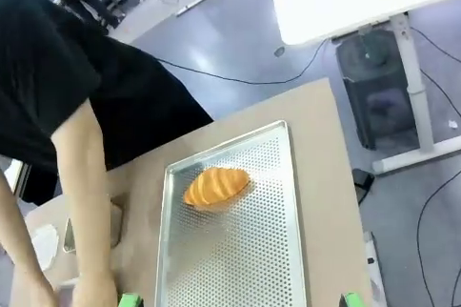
the croissant width, estimated: 66 millimeters
the perforated tray camera distance: 578 millimeters
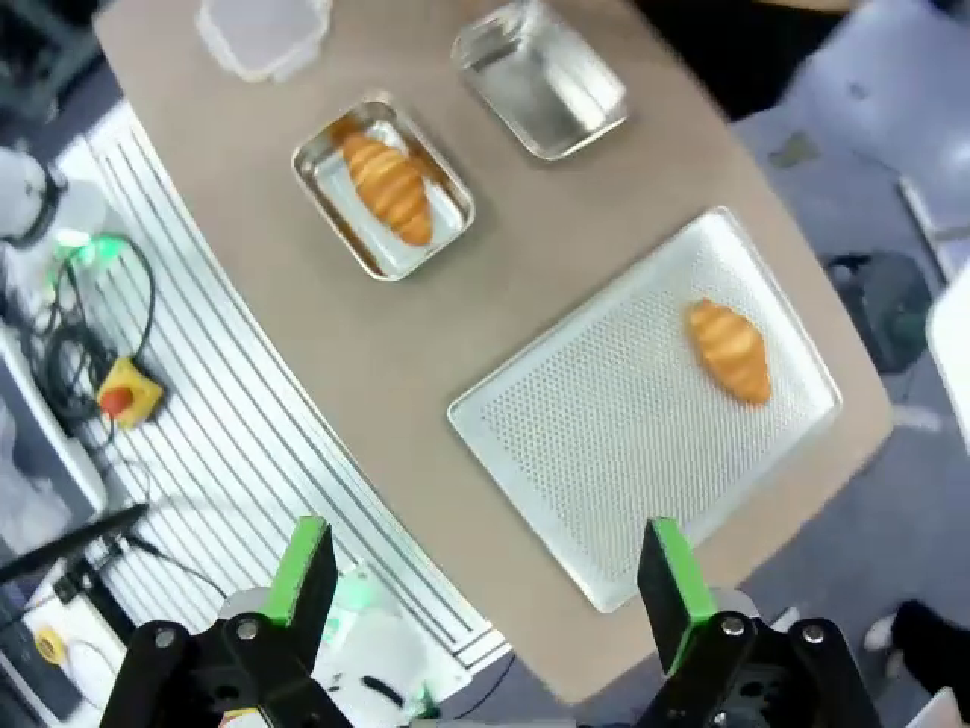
the golden croissant at column 388, row 182 width, estimated: 65 millimeters
the tray at column 600, row 428 camera distance: 597 millimeters
